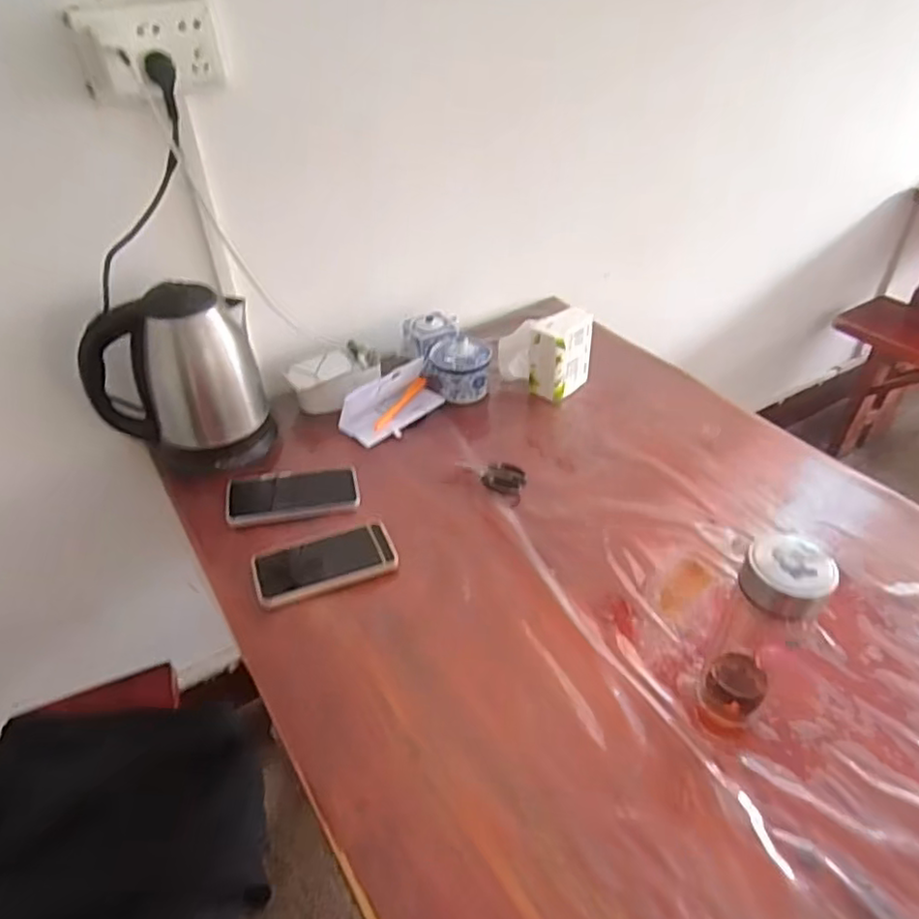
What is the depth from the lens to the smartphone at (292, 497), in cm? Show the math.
Opposite edges: (225, 505), (358, 487)
Real size across the view ≈ 17.3 cm
Size in the image = √((358 − 225)² + (505 − 487)²) = 134 px
Focal length ≈ 650 px
Depth = focal length × real size ÷ size in the image = 650 × 17.3 ÷ 134 = 83.9 cm
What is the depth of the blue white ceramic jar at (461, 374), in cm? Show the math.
Opposite edges: (458, 334), (458, 405)
Real size across the view ≈ 10.9 cm
Size in the image = 405 − 334 = 71 px
Depth = focal length × real size ÷ size in the image = 650 × 10.9 ÷ 71 = 99.8 cm
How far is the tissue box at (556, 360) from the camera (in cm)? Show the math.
Opposite edges: (567, 308), (558, 402)
Real size across the view ≈ 14.6 cm
Size in the image = √((567 − 558)² + (402 − 308)²) = 94 px
Depth = focal length × real size ÷ size in the image = 650 × 14.6 ÷ 94 = 101.0 cm
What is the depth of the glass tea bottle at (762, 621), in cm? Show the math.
Opposite edges: (813, 541), (703, 709)
Real size across the view ≈ 17.5 cm
Size in the image = √((813 − 703)² + (709 − 541)²) = 201 px
Depth = focal length × real size ÷ size in the image = 650 × 17.5 ÷ 201 = 56.6 cm
